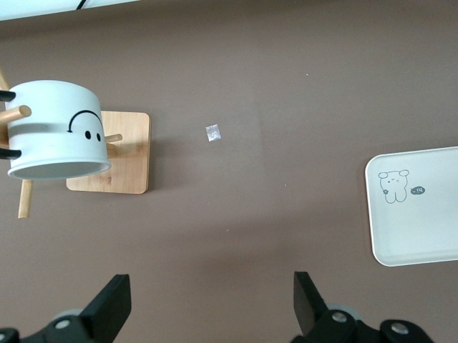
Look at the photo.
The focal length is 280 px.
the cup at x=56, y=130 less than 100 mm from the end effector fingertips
No.
